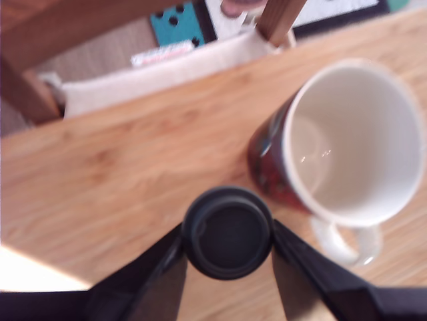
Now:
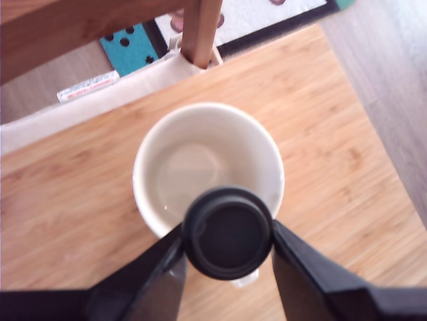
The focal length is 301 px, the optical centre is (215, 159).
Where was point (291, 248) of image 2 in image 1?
on the gripper
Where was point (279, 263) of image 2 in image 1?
on the gripper
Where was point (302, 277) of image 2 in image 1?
on the gripper
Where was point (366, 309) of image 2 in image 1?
on the gripper
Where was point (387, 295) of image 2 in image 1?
on the gripper
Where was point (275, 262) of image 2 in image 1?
on the gripper
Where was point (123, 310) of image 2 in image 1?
on the gripper
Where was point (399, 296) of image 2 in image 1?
on the gripper
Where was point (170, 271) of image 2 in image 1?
on the gripper
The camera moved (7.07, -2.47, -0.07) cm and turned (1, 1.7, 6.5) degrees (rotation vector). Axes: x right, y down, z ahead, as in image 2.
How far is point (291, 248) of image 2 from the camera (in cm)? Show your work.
Same point in image 1: it moves with the camera, so can't triangulate
Depth ~ 10.2 cm
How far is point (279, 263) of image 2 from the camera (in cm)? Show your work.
Same point in image 1: it moves with the camera, so can't triangulate
Depth ~ 11.2 cm
